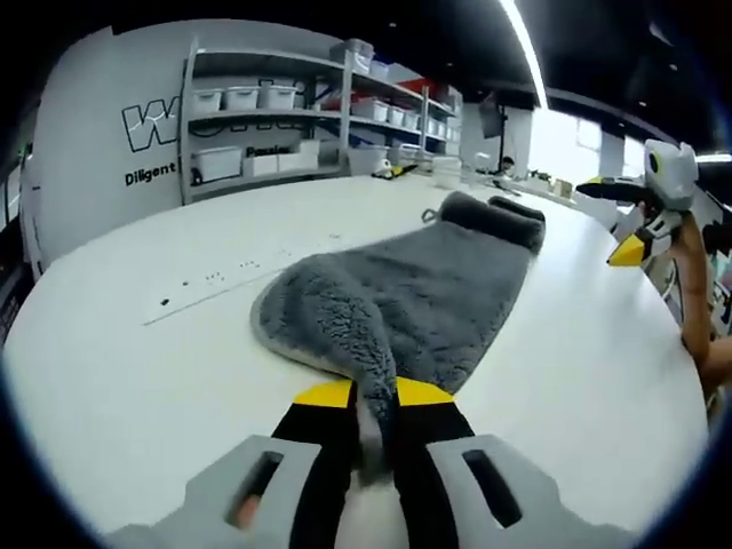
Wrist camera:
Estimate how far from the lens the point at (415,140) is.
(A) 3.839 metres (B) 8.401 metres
A

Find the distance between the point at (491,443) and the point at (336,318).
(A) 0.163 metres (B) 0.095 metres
B

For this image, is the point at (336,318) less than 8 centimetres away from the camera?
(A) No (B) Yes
A

